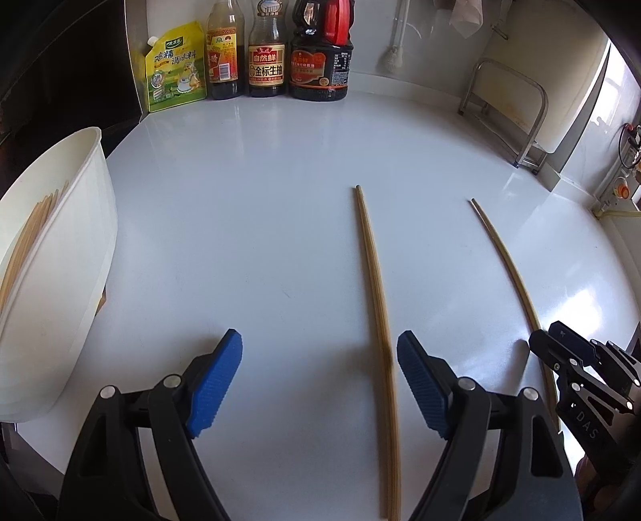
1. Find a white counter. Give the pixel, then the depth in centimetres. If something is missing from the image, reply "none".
248,225, 17.1 cm
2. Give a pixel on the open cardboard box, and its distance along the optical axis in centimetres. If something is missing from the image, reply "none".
none
